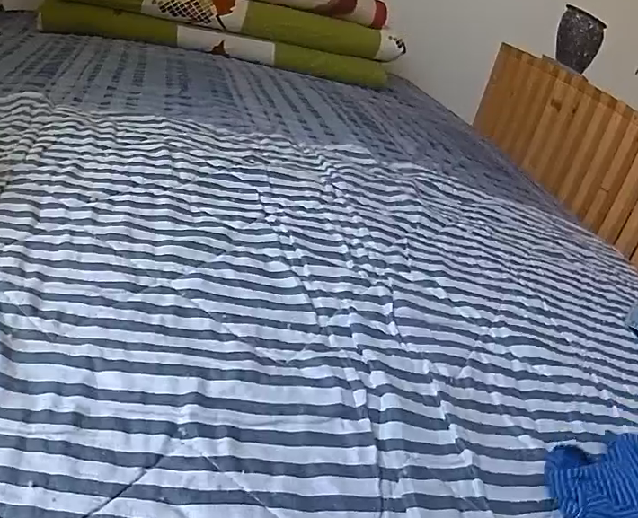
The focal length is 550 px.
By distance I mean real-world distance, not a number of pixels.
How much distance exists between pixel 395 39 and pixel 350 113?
43.8 cm

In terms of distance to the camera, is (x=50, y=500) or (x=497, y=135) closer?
(x=50, y=500)

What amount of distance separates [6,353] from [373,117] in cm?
94.6

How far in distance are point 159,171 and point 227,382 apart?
0.305 m

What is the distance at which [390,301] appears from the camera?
0.469 m

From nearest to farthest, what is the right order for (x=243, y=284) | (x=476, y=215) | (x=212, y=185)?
(x=243, y=284) → (x=212, y=185) → (x=476, y=215)

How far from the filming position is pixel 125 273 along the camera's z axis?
0.392m

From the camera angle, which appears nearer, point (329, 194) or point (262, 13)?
point (329, 194)

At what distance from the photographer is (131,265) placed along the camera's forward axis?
40.2 centimetres

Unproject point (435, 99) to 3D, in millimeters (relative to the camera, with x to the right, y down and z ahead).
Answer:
(408, -547, 1800)

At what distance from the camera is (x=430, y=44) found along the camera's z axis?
1.725 m

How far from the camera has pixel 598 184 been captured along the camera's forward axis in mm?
1078

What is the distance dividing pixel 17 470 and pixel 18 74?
78.6 cm

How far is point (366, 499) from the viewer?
0.944 ft

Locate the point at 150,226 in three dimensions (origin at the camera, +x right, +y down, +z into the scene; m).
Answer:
(-0.142, -0.030, 0.461)

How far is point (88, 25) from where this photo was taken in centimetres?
120.5

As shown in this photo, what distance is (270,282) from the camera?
44.3cm

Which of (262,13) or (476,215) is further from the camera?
(262,13)

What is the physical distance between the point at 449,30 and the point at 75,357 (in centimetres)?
174.1

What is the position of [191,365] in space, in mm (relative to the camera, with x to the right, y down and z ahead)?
(-77, 65, 325)

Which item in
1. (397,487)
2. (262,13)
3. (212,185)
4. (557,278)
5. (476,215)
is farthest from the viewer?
(262,13)

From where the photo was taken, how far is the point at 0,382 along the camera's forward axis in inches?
10.45

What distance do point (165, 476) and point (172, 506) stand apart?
0.063ft
